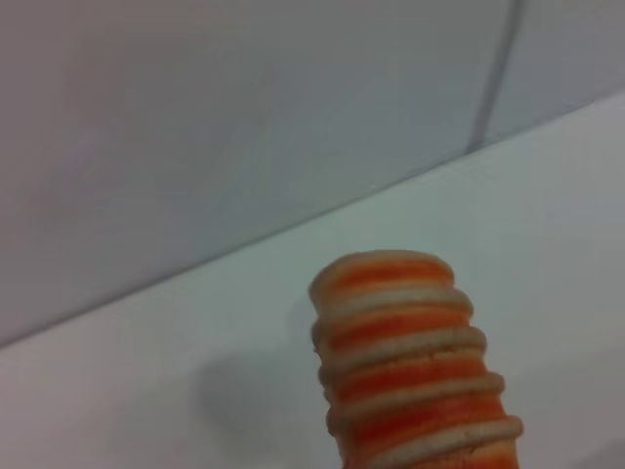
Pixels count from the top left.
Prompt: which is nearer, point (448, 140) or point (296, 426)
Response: point (296, 426)

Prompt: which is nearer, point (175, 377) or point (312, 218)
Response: point (175, 377)

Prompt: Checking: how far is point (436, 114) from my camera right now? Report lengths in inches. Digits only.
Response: 14.1

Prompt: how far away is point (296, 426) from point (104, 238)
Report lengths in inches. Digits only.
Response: 5.6

